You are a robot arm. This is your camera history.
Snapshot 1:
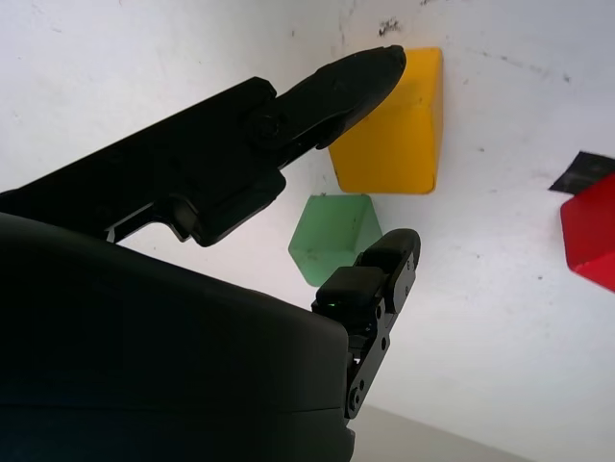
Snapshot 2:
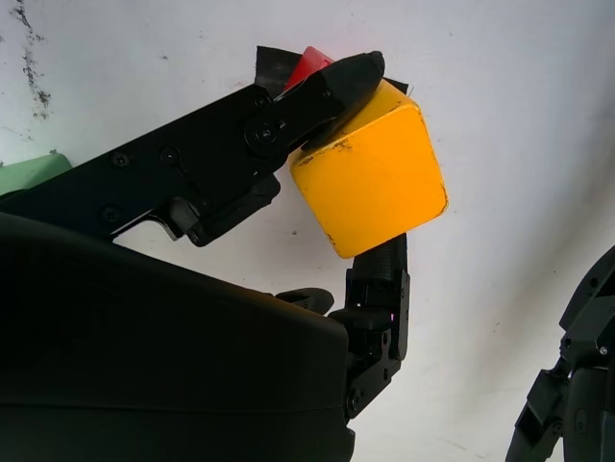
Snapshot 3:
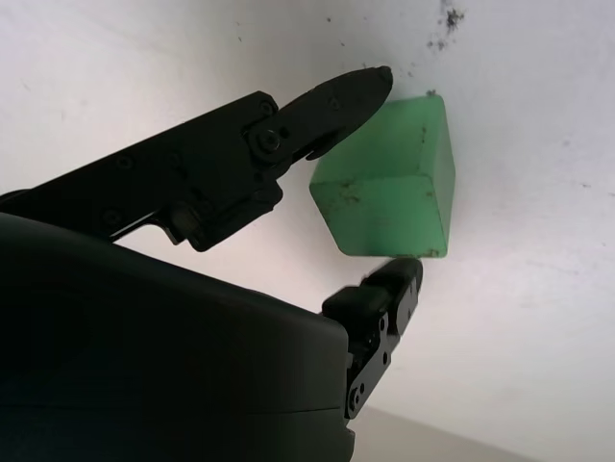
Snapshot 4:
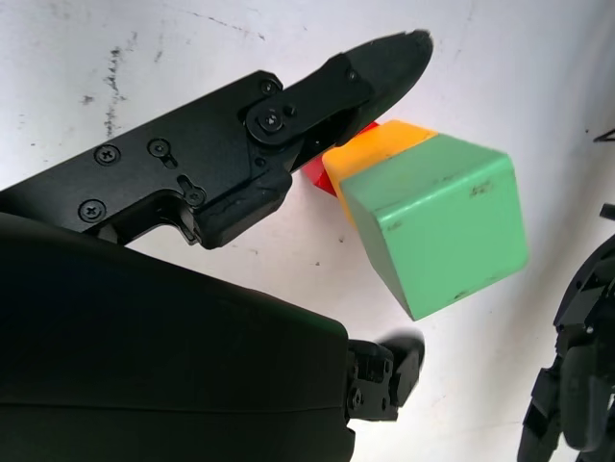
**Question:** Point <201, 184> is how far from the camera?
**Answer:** Roughly 79 mm from the viewpoint.

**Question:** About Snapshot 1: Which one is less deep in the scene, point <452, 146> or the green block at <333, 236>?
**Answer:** That would be point <452, 146>.

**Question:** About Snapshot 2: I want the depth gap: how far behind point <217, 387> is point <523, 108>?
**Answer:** 172 mm behind.

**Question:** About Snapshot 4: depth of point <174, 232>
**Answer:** Looks like 260 mm.

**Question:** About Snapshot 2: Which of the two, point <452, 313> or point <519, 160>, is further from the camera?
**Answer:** The farther one is point <452, 313>.

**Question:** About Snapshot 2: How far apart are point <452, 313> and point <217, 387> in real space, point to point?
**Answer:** Roughly 306 mm.

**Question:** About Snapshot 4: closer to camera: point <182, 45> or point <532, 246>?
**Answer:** Should be point <182, 45>.

